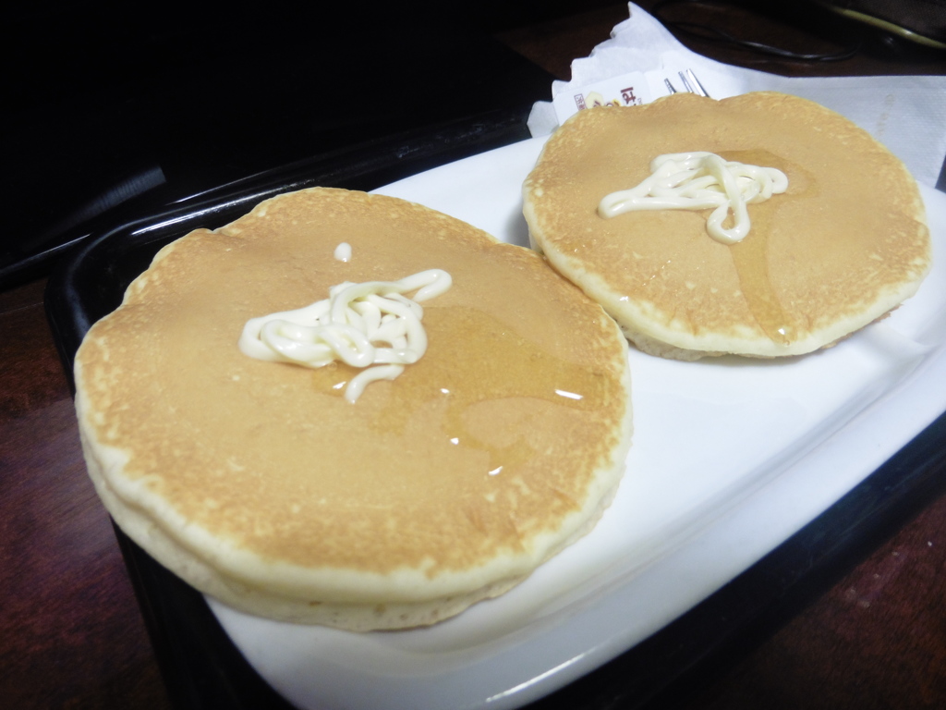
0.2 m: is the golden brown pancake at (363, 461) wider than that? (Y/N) N
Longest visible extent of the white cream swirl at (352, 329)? around 0.049 m
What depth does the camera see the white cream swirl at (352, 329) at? around 0.179 m
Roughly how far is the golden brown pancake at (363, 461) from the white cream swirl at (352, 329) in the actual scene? around 0.030 m
